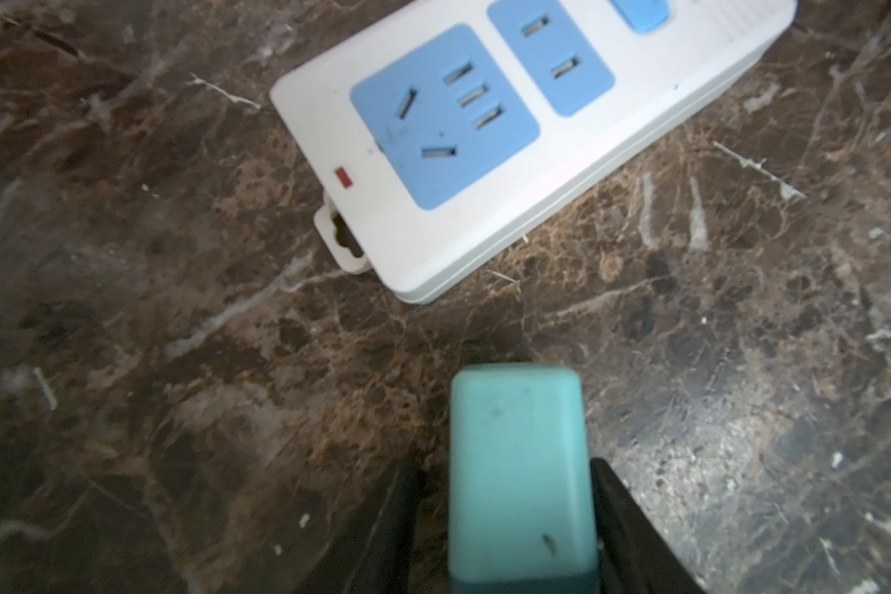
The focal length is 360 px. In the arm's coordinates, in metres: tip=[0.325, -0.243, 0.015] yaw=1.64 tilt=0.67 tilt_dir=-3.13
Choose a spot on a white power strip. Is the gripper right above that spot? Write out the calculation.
White power strip: pixel (488, 100)
Spot straight below the gripper: (497, 477)
Error right in the picture ≈ -0.004 m
Error up in the picture ≈ 0.085 m
Picture right, in the arm's axes = (cos(yaw), sin(yaw)) = (cos(1.64), sin(1.64)) = (-0.069, 0.998)
Picture up, in the arm's axes = (-sin(yaw), cos(yaw)) = (-0.998, -0.069)
Move = error right × picture right + error up × picture up = -0.004 × (-0.069, 0.998) + 0.085 × (-0.998, -0.069) = (-0.085, -0.010) m
Goal = tip + move = (0.325, -0.243) + (-0.085, -0.010) = (0.240, -0.253) m
Length of the move = √((-0.085)² + (-0.010)²) = 0.086 m
Lined up (within 0.02 m)? 0.086 ≥ 0.02, so no
